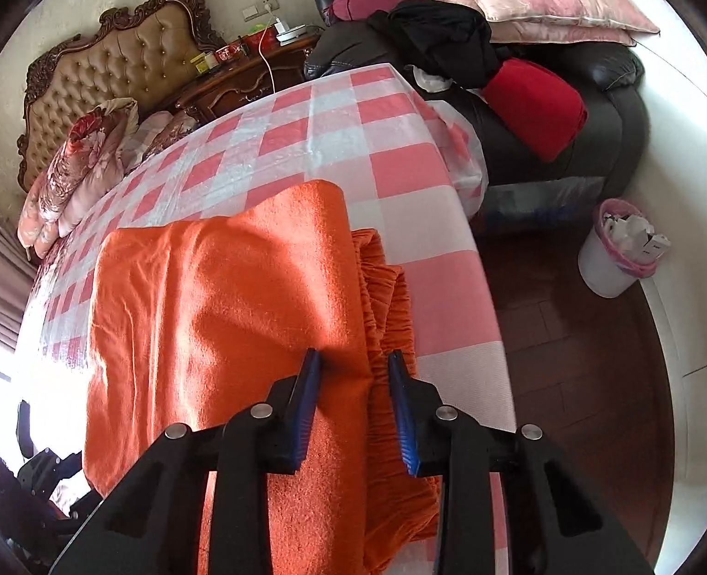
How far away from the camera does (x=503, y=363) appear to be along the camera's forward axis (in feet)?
0.404

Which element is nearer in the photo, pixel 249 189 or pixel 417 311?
pixel 417 311

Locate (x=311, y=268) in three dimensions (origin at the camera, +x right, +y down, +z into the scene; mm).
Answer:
(-19, -9, 132)

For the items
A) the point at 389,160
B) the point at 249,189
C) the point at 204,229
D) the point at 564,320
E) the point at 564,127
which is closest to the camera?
the point at 204,229

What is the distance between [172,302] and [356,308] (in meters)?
0.131

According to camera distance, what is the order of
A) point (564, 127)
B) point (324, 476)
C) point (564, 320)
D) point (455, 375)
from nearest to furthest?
point (324, 476), point (455, 375), point (564, 127), point (564, 320)

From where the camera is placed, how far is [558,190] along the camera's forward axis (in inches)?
21.81

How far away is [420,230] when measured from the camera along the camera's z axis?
6.68 inches

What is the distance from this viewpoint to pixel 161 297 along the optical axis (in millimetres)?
167

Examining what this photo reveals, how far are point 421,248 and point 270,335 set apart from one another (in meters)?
0.098

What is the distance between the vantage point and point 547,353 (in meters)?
0.639

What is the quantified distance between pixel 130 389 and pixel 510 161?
68.2cm

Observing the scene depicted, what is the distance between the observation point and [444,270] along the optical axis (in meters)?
0.154

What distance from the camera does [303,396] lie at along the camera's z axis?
8.3cm

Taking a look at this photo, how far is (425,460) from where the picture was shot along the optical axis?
5.9cm

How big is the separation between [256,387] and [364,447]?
0.182 ft

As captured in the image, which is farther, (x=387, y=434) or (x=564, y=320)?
(x=564, y=320)

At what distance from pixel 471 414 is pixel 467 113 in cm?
52.1

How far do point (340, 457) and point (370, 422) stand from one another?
0.019 metres

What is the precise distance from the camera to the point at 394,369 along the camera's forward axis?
0.321 feet

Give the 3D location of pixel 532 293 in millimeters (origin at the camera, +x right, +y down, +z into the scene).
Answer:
(525, 16, 721)

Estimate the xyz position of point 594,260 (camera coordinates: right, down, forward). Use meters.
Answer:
(0.673, -0.078, 0.580)

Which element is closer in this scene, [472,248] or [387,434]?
[387,434]
